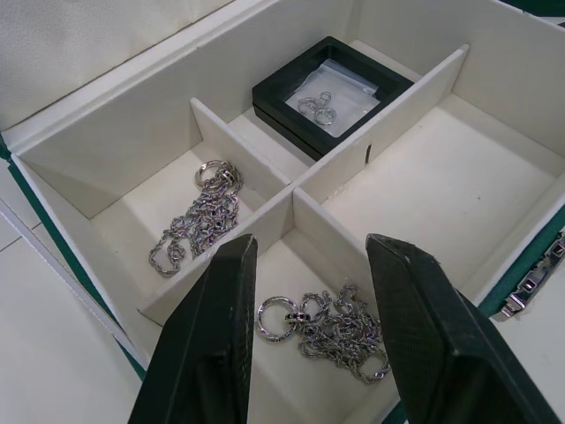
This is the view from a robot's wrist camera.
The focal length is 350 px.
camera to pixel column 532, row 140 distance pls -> 0.192 m.
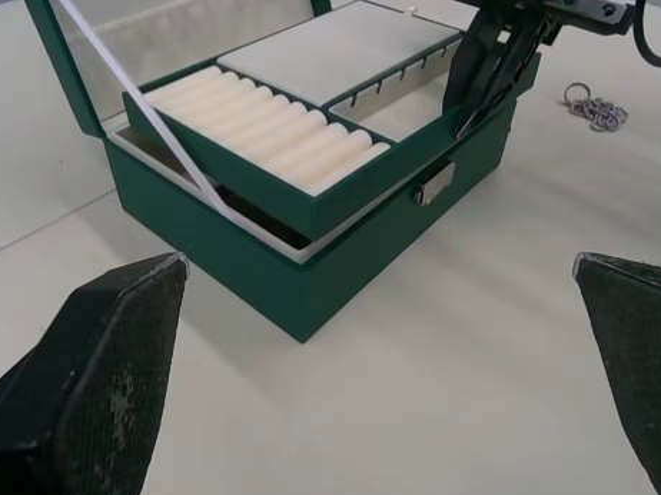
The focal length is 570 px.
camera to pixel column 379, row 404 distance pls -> 0.276 m.
